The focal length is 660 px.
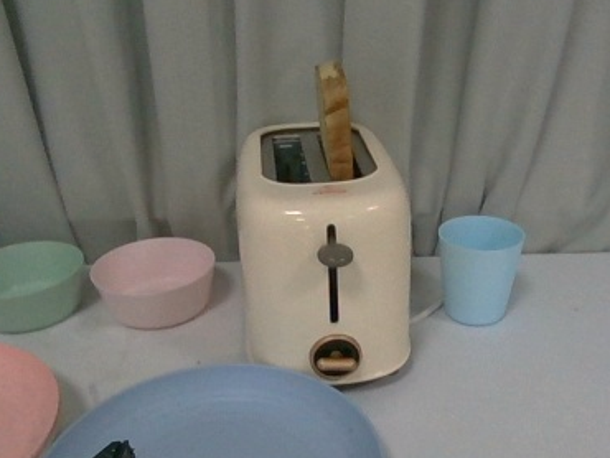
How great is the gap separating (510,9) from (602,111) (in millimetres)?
142

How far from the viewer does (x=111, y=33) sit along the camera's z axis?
592 millimetres

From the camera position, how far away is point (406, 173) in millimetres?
641

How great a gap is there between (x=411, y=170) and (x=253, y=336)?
0.25m

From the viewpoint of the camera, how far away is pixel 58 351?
0.58 meters

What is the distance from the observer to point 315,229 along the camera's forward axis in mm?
456

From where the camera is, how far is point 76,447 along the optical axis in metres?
0.44

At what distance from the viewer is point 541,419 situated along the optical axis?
0.48 meters

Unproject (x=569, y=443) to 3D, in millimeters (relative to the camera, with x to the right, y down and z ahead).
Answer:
(190, 154, 453)

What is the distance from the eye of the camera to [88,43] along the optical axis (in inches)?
23.44

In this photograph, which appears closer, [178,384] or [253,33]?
[178,384]

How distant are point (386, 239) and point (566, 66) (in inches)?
10.67

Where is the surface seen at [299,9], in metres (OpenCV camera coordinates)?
(-0.005, -0.190, 0.592)

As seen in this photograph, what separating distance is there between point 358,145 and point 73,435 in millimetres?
329

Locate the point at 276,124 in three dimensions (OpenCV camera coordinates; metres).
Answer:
(-0.027, -0.097, 0.632)

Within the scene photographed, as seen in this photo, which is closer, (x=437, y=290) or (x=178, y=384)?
(x=178, y=384)

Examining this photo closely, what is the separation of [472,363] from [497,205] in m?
0.19

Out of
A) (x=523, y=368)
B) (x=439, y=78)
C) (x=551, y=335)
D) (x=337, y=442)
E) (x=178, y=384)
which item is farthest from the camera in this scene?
(x=439, y=78)

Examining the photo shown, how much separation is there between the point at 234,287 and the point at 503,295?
0.26m

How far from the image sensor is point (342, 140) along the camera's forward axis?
20.31 inches

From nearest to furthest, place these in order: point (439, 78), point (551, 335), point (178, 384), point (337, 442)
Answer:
point (337, 442) → point (178, 384) → point (551, 335) → point (439, 78)

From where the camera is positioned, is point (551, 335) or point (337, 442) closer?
point (337, 442)

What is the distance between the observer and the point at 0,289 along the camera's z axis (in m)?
0.66
